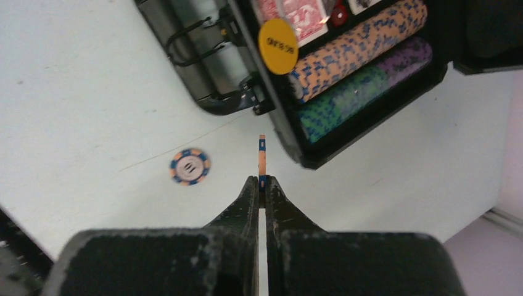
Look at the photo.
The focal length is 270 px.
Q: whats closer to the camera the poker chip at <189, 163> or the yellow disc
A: Closer: the yellow disc
